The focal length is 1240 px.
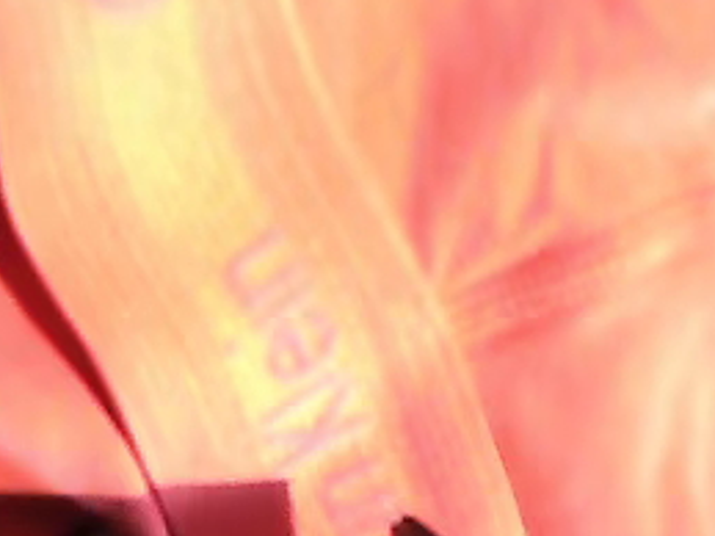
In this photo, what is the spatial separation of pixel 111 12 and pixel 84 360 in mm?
34

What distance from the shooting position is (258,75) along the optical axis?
0.133 meters

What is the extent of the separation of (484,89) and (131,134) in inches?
2.08

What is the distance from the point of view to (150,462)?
12.6 cm

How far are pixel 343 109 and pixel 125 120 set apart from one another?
3.1 centimetres

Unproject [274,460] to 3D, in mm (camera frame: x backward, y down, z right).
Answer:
(-135, 21, -9)

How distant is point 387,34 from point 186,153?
0.111 feet

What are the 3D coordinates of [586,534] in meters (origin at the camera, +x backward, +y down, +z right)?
(-0.175, 0.037, 0.031)

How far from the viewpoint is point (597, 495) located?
177 millimetres

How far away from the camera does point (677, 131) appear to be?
0.186 meters

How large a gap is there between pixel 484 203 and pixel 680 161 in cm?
4.2

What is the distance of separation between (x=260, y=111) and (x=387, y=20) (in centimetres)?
2.4

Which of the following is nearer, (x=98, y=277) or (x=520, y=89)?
(x=98, y=277)

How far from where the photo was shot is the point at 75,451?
0.395 ft

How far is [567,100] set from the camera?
0.169 meters

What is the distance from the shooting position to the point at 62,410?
4.72 inches

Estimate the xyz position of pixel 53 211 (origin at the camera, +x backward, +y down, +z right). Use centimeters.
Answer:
(-11.8, -0.6, -2.9)

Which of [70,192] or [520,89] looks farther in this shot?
[520,89]

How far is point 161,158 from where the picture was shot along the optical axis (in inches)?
4.93

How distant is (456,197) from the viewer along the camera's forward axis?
156 millimetres
